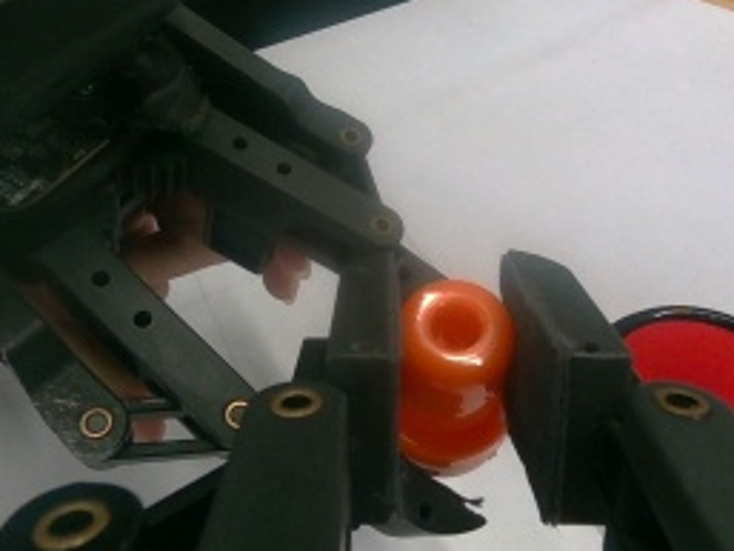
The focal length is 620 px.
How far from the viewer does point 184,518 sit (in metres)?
0.064

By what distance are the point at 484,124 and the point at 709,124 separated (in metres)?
0.118

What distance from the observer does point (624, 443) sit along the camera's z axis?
0.217ft

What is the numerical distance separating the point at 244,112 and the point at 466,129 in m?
0.231

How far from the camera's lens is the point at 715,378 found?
0.192m

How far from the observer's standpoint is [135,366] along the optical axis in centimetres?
11.1

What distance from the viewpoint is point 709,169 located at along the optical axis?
288mm

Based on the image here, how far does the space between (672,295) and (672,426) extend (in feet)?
0.639

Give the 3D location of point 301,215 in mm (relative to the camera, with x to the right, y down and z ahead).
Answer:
(-13, -12, 130)

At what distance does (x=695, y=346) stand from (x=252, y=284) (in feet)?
0.590

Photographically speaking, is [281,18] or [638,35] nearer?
[638,35]

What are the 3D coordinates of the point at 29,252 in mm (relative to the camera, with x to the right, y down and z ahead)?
(-57, -4, 107)

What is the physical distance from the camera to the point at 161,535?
6.3cm

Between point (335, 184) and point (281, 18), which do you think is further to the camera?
point (281, 18)

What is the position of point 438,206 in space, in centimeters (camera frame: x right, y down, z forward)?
(3.5, -3.3, 30.1)

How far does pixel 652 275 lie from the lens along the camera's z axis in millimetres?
245

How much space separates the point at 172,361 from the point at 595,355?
0.072 meters

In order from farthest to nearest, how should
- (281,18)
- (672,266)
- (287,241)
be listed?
(281,18) > (672,266) > (287,241)

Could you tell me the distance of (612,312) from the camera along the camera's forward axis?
23.5 cm

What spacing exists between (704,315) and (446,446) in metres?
0.156

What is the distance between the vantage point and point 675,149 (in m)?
0.303

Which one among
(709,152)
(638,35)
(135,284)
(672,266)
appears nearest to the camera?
(135,284)

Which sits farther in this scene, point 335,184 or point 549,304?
point 335,184
